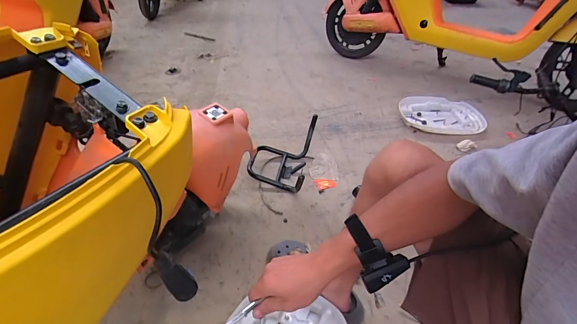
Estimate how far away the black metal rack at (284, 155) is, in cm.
107.6
